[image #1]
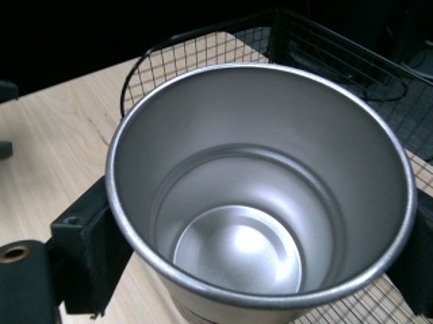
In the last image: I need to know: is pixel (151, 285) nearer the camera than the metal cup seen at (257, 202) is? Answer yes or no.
no
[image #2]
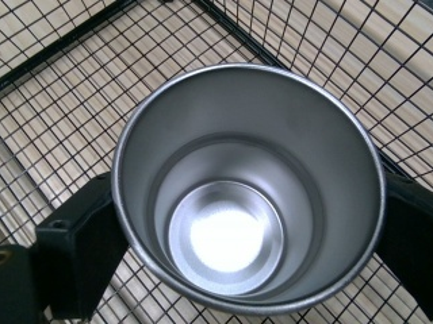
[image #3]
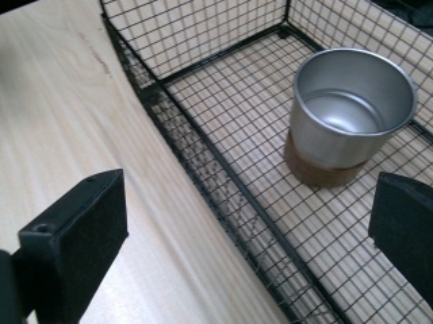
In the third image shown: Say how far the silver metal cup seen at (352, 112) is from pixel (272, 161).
79 mm
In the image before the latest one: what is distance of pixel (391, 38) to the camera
208 mm
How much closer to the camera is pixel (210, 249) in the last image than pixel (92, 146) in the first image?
172 mm
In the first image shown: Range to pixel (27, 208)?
345 mm
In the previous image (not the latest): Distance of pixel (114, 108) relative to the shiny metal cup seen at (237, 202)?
112 mm
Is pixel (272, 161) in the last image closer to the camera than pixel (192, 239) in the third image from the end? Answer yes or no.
no
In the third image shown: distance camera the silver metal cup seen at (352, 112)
234 mm
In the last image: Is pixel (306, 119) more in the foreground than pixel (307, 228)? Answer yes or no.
yes
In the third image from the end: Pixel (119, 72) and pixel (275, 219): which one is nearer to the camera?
pixel (275, 219)
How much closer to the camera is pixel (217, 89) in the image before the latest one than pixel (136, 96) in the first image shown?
389 mm
